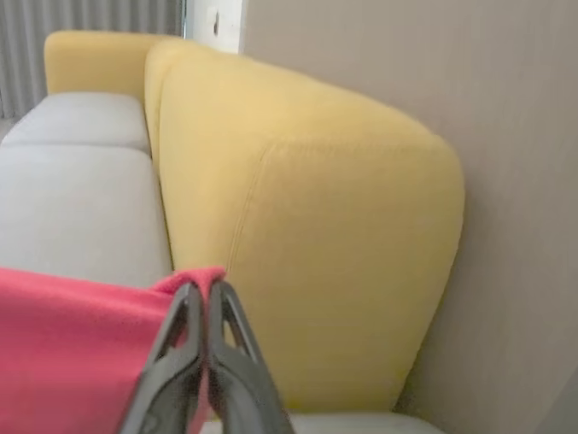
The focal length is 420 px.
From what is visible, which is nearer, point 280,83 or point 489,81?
point 489,81

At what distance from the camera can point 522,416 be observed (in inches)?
19.62

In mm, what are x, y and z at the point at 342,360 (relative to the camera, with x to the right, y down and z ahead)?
(67, 186, 570)

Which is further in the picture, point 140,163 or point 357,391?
point 140,163

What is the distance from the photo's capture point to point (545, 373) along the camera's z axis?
18.81 inches

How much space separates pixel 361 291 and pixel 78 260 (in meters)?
0.49

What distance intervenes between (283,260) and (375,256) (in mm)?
104

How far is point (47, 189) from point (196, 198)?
23.17 inches

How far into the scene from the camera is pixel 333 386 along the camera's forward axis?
58.8 centimetres

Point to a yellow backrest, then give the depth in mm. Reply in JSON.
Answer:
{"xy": [300, 197], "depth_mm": 462}

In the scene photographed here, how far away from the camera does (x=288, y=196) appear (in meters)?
0.46

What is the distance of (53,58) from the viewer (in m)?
2.27

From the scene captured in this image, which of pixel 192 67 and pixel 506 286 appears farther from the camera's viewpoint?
pixel 192 67

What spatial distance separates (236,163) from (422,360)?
1.258 ft

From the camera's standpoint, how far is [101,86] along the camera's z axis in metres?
2.36

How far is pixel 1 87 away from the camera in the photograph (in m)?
2.90

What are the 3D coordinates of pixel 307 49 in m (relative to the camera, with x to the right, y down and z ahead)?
(0.043, -0.401, 1.049)

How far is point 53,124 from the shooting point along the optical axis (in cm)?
155.8
